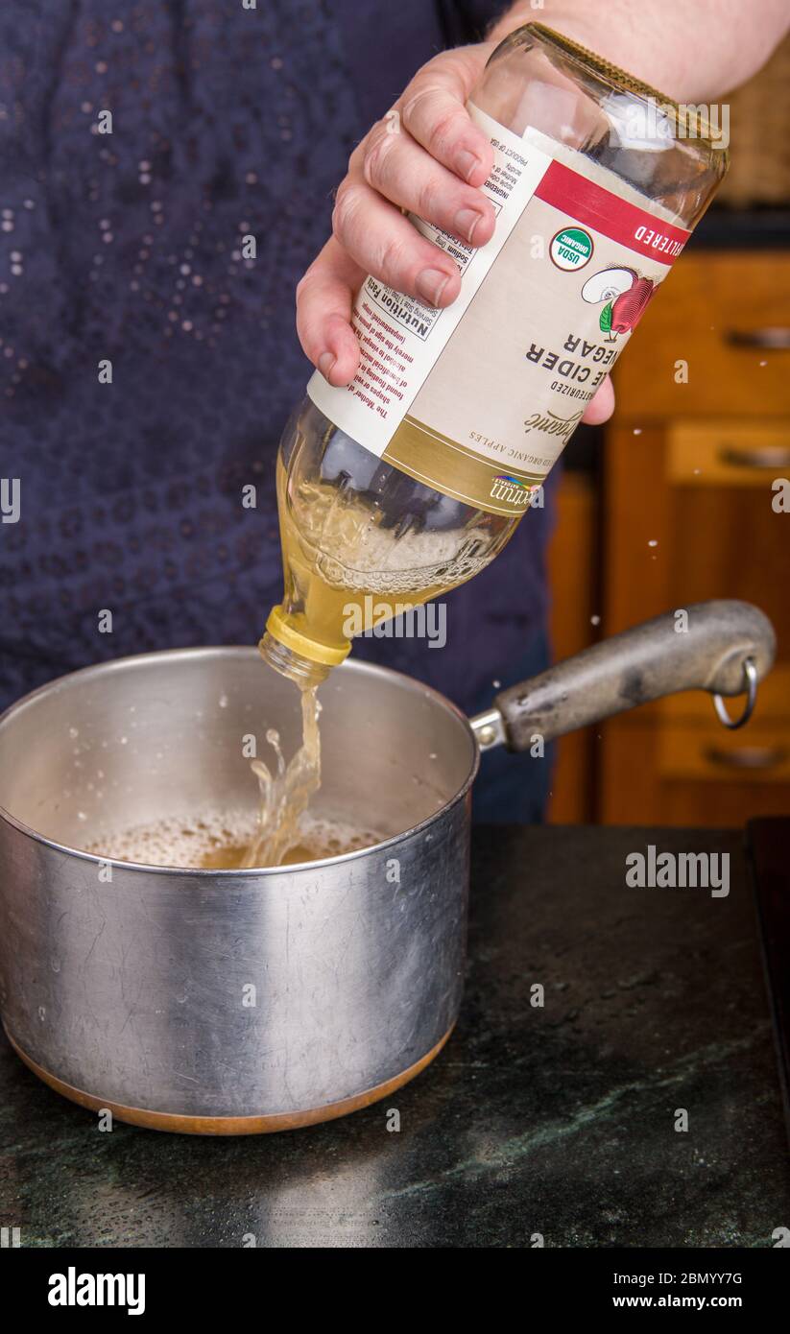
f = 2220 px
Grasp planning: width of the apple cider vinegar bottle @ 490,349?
92 mm
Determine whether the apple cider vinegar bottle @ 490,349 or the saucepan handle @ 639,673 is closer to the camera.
the apple cider vinegar bottle
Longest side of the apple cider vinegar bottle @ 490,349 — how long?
251 mm
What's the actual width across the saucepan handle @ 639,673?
33 mm
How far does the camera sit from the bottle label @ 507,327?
790 mm
